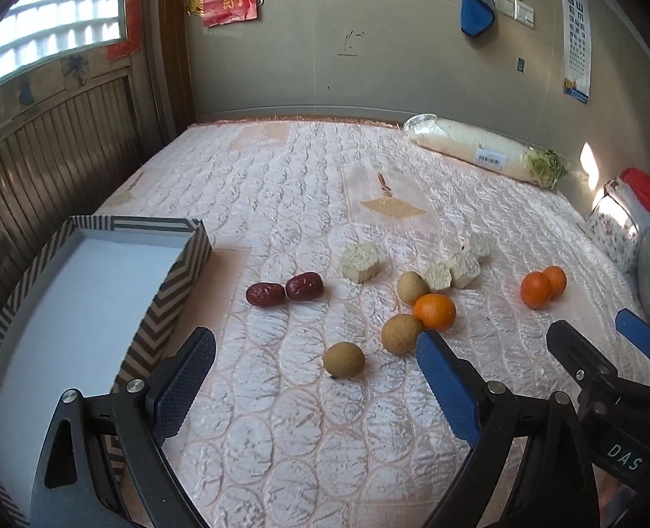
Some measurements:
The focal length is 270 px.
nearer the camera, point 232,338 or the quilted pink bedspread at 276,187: Point 232,338
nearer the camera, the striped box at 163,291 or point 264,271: The striped box at 163,291
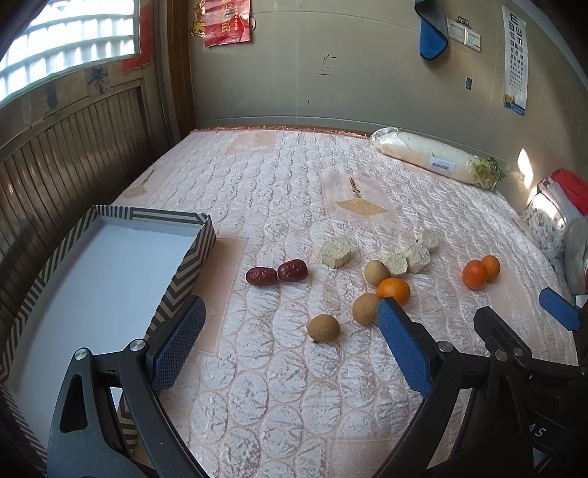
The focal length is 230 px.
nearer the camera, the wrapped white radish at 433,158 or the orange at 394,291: The orange
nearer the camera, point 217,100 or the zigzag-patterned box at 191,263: The zigzag-patterned box at 191,263
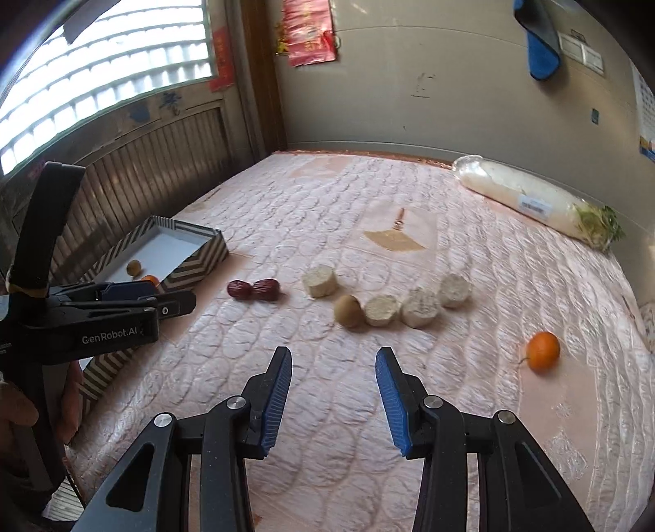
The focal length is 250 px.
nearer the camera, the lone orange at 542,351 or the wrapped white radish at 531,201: The lone orange
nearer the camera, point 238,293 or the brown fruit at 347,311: The brown fruit at 347,311
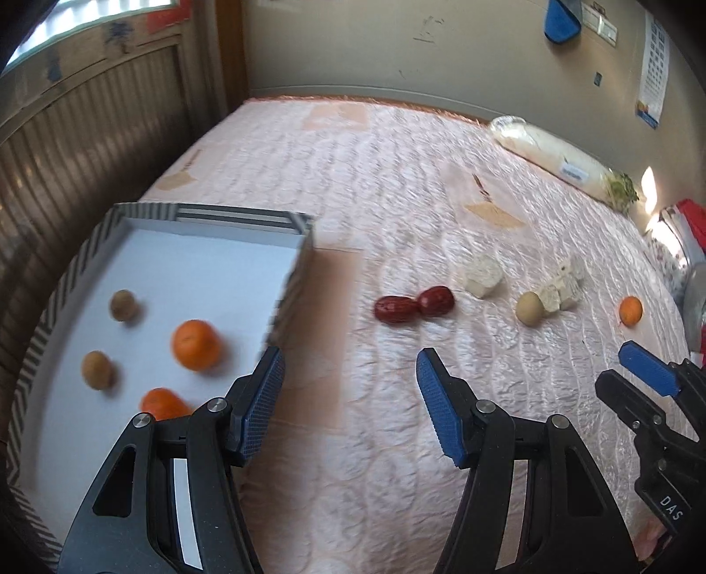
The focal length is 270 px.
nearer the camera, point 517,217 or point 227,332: Point 227,332
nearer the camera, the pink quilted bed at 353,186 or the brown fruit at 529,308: The brown fruit
